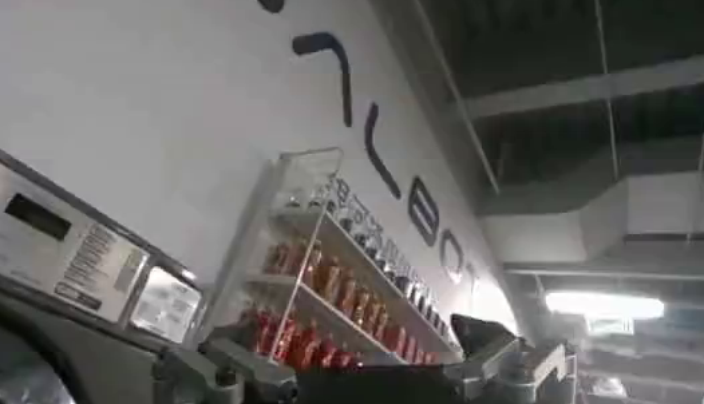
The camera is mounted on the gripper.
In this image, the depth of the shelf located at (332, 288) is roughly 6.6 feet.
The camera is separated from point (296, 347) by 5.9 feet.
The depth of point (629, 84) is 10.7 feet.
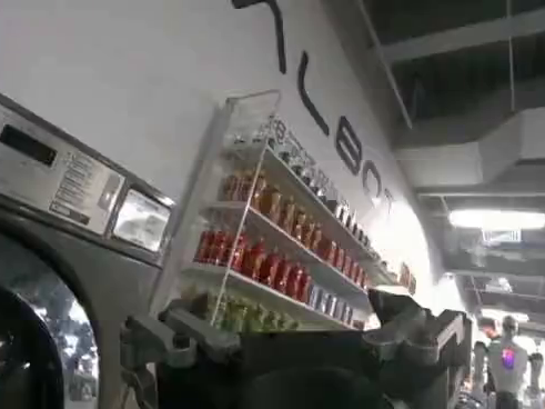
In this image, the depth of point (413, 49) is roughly 11.5 feet.
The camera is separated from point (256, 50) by 7.7 feet.
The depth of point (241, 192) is 6.1 feet.
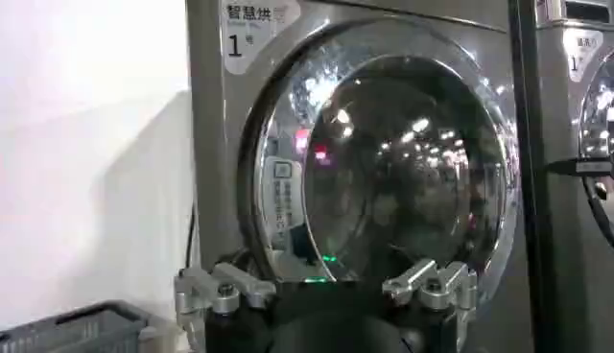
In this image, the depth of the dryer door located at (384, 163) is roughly 1.9 feet.
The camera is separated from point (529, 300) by 2.3 feet.
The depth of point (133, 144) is 3.6 feet.
